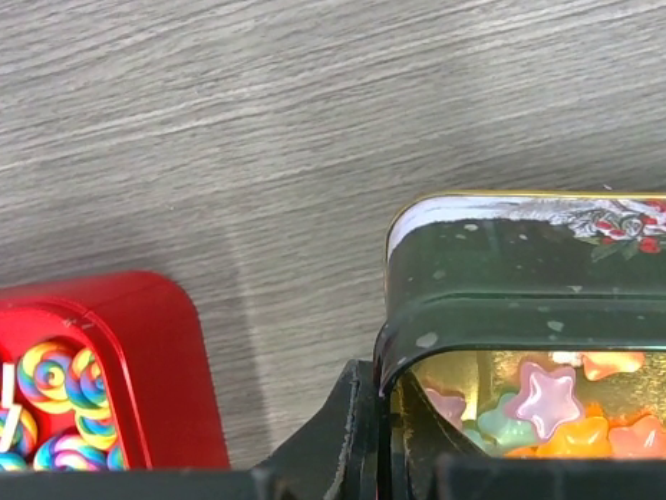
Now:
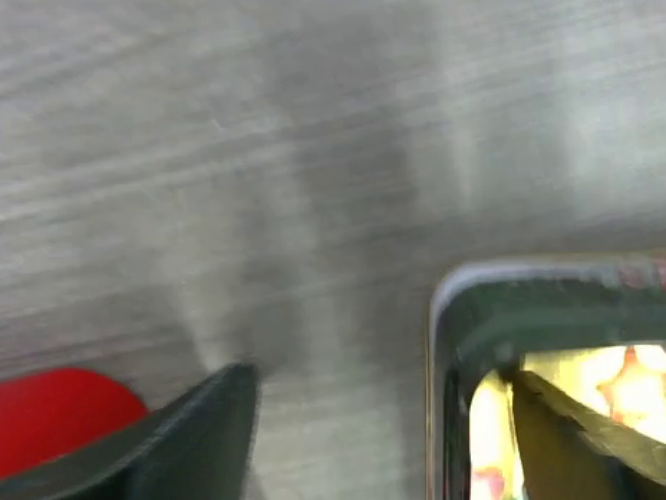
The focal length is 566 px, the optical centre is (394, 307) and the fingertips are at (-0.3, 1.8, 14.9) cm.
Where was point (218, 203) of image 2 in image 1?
[197, 147]
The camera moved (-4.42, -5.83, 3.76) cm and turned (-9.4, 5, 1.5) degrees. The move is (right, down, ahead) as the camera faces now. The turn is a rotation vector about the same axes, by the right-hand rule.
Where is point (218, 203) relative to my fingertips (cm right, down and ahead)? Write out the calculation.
Match in image 1: (197, 147)
Lens distortion: small
Corrected for the turn = (197, 147) rotated by (9.4, -5, -1.5) degrees = (119, 39)
Disparity in y = 39 - 203 = -164 px
Pixels from centre = 39 - 307 = -268 px
Depth = (focal length × move down - pixels from centre × move ahead) / disparity = (566 × (-5.83) - (-268) × 3.76) / (-164) = (-3299.78 - (-1007.68)) / (-164) = -2292.1 / (-164) = 14.0 cm
Right of the camera = (x - centre x) × depth / focal length = (218 - 394) × 14.0 / 566 = -4.4 cm
Down from the camera = (y - centre y) × depth / focal length = (203 - 307) × 14.0 / 566 = -2.6 cm
Offset = (right, down, depth) - fingertips = (-4.4, -2.6, 14.0) - (-0.3, 1.8, 14.9) = (-4.1, -4.4, -0.9) cm
Is that point where the fingertips would close? no
